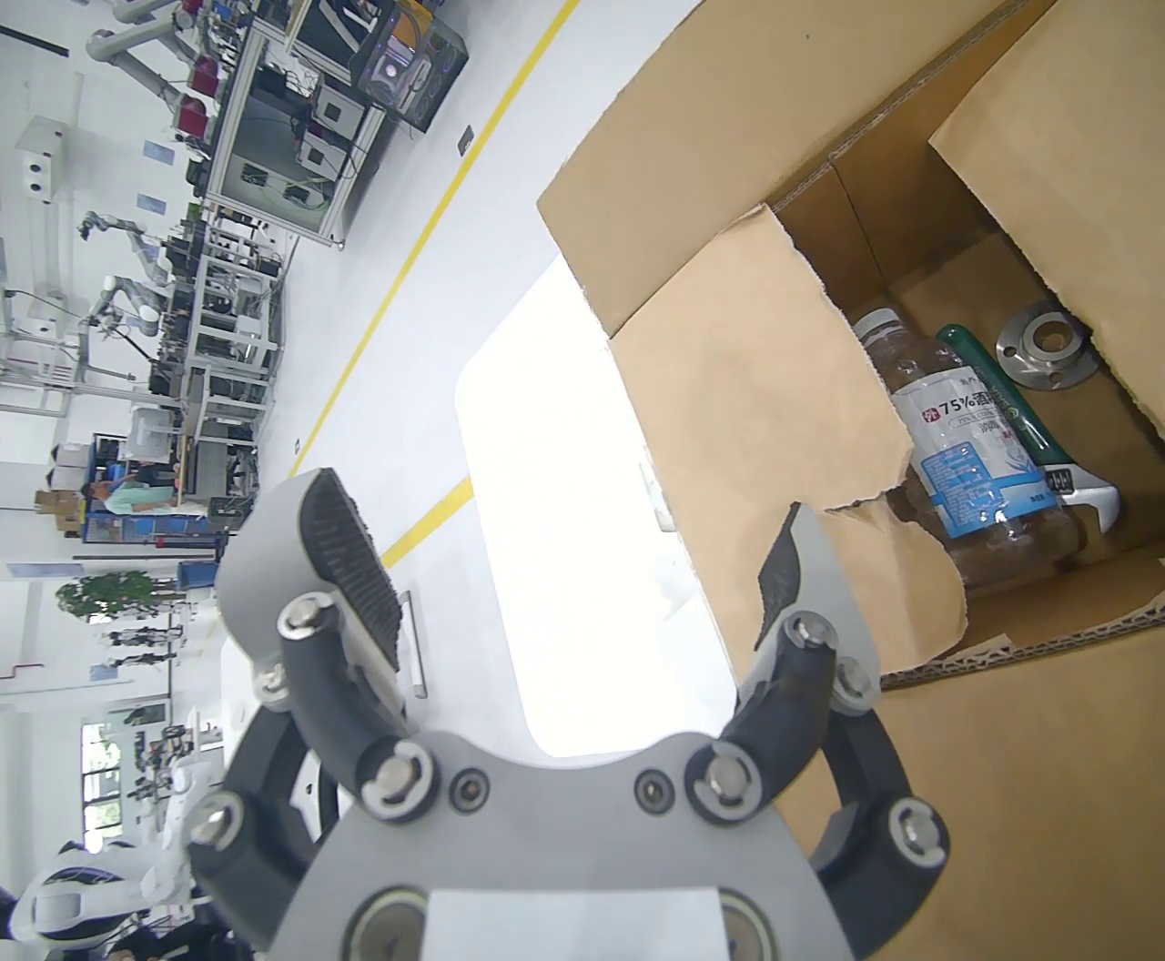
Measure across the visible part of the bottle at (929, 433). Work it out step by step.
Real size ~ 18.4 cm
Opposite edges: (856, 323), (1023, 573)
Apparent size = sqrt((1023 - 856)**2 + (573 - 323)**2) = 301 px
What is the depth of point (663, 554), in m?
0.440
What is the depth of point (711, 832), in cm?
5.4
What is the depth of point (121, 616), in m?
5.048
